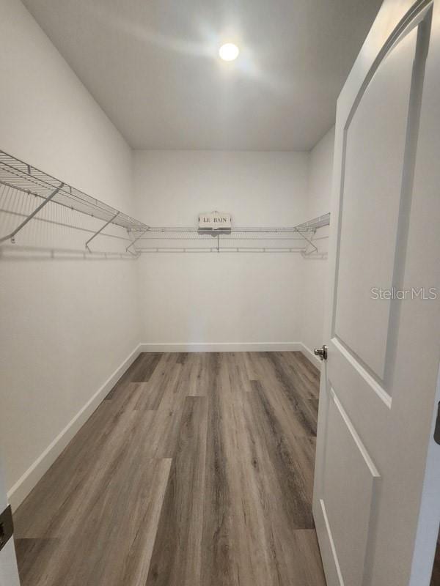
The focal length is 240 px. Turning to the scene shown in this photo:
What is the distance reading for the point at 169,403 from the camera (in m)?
2.10

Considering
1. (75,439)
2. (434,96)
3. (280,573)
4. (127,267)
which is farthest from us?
(127,267)

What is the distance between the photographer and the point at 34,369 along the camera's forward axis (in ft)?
4.48

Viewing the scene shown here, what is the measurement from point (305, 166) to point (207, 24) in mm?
1989

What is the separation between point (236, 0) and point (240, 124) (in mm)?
1109

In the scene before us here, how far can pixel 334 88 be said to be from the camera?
72.7 inches

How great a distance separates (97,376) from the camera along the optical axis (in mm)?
2094

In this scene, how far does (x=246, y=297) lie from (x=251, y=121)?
1931 mm

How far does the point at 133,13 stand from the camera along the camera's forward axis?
130 centimetres

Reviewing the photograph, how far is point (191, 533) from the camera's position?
1.11 metres

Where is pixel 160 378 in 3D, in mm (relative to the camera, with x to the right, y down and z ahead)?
(-645, 922, 2562)

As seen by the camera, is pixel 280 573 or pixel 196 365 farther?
pixel 196 365

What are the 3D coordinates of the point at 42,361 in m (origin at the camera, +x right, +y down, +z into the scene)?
(-1.07, 0.41, 1.43)

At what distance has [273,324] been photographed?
10.7 feet

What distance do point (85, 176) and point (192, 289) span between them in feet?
5.53

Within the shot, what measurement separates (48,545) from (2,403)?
2.20ft

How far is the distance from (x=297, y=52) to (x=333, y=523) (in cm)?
251

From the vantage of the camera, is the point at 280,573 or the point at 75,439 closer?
the point at 280,573

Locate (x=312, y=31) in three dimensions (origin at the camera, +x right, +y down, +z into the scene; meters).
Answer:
(0.55, -1.54, 1.40)

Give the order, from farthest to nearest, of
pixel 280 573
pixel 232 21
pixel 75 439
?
pixel 75 439, pixel 232 21, pixel 280 573

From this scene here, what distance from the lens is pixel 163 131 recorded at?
8.09 feet

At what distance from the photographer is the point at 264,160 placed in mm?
2932

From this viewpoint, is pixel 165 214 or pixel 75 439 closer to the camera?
pixel 75 439
